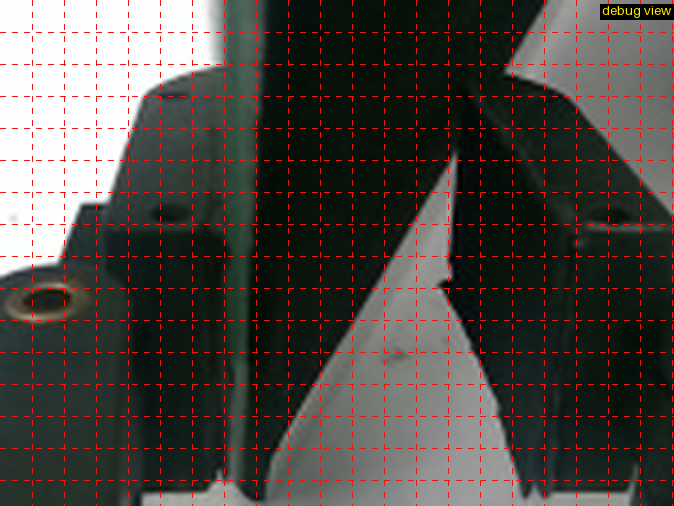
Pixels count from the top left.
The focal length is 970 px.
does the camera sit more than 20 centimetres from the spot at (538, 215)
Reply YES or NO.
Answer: NO
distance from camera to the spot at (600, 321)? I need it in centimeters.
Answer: ~8.4 centimetres
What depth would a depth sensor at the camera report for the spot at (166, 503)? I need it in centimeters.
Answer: ~14.1 centimetres
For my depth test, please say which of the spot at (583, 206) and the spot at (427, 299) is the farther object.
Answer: the spot at (427, 299)
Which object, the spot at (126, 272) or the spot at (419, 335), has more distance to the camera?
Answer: the spot at (419, 335)
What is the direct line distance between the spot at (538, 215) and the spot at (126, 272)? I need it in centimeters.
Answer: ~3.7 centimetres
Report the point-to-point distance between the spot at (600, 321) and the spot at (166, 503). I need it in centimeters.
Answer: ~8.0 centimetres
